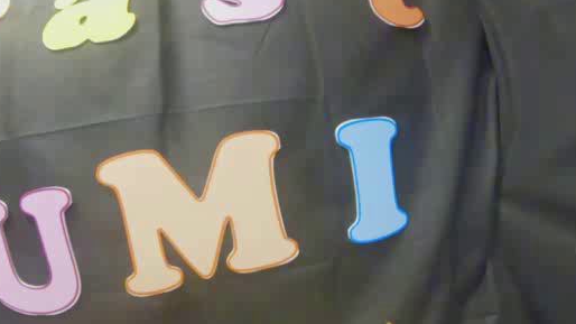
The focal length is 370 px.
The camera is separated from the spot at x=344, y=111 by 82.2 cm.
The camera is separated from the spot at x=471, y=94 by 88.1 cm.
The camera is separated from the spot at x=55, y=116 by 64.4 cm.
The camera is separated from the spot at x=548, y=289 by 69.6 cm.
The camera is separated from the spot at x=251, y=311 by 71.3 cm.
